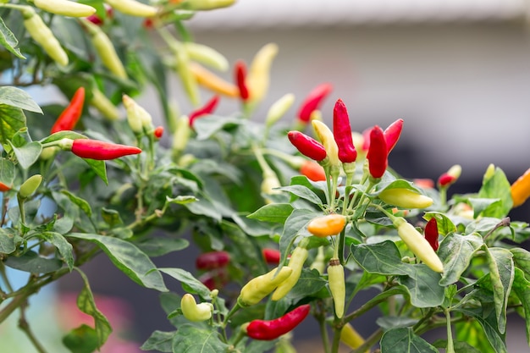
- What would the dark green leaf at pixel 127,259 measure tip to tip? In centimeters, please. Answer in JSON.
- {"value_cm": 6.5}
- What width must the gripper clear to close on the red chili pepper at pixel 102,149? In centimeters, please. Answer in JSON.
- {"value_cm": 1.0}
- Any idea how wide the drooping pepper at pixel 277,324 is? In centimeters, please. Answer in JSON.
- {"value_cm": 1.0}
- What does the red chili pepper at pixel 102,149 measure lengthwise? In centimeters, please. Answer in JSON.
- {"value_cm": 3.9}
